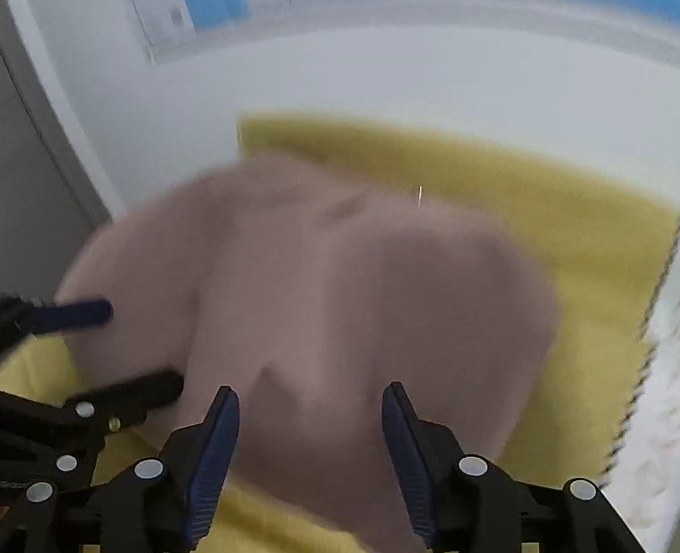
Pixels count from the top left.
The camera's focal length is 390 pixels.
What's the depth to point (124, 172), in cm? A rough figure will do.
The depth is 90 centimeters.
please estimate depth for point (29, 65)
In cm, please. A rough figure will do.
It's about 72 centimeters away.
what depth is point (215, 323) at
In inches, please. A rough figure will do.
About 6 inches from the camera.
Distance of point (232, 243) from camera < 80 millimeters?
No
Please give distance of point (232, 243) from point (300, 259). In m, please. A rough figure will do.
Estimated: 0.04 meters.
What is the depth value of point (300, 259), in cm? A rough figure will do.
That's 16 centimeters.
